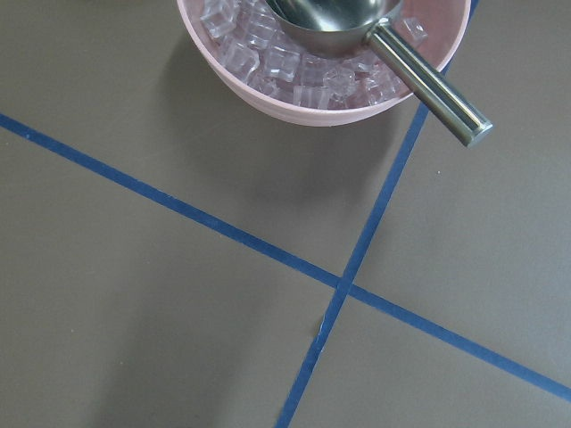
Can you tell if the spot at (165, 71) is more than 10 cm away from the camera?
Yes

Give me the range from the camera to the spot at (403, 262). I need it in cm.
Approx. 34.3 cm

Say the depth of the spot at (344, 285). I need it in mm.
Approx. 337 mm

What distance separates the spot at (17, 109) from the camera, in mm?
Approx. 340 mm

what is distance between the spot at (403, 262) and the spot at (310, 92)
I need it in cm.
Approx. 15.8 cm

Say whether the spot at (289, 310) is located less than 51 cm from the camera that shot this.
Yes

